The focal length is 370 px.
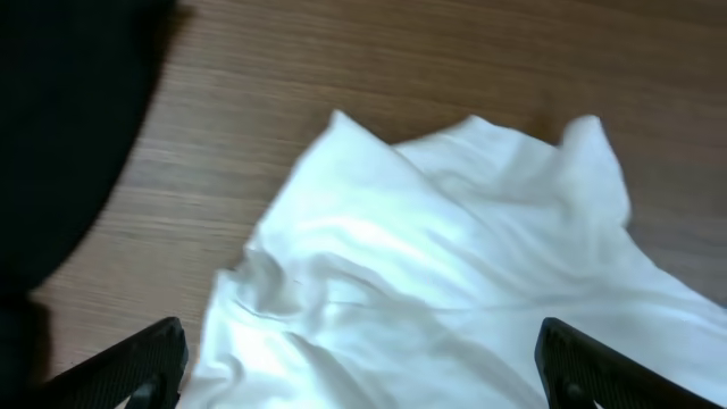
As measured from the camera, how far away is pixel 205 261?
0.203 meters

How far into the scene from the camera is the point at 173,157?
0.663 ft

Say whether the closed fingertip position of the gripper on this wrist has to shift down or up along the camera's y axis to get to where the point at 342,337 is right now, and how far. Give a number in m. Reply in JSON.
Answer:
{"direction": "down", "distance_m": 0.039}

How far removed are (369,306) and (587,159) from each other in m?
0.148

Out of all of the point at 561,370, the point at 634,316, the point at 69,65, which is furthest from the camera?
the point at 634,316

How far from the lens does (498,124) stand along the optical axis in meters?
0.212

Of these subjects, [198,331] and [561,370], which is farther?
[198,331]

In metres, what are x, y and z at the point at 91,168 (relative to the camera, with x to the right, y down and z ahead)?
(-0.146, -0.020, 0.195)

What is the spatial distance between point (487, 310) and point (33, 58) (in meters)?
0.275

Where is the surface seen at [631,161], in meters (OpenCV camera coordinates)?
(0.158, -0.026, 0.216)

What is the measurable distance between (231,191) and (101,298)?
0.299 feet

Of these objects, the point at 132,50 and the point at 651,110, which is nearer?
the point at 132,50

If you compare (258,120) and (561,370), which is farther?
(258,120)

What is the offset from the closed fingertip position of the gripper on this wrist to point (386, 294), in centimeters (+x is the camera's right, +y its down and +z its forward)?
(1.4, 1.6, 11.1)

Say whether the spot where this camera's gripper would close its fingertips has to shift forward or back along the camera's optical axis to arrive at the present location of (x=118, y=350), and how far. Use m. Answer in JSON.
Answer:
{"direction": "back", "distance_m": 0.022}

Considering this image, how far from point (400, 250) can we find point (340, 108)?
86 mm

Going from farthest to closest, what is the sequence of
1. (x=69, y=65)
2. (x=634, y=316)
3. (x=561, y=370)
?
(x=634, y=316) → (x=69, y=65) → (x=561, y=370)

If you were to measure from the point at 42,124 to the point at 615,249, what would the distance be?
322mm

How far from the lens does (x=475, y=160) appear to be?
0.688ft

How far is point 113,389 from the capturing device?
2.71 inches

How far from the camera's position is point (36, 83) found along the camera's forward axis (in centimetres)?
18.7

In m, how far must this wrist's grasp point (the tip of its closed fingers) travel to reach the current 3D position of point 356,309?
0.108

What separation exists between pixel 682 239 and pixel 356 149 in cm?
20.1

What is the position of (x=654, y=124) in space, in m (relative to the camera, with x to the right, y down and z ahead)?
(0.173, -0.048, 0.217)

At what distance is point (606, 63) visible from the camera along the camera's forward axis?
0.216 m

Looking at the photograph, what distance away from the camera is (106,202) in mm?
200

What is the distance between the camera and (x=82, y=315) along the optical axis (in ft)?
0.652
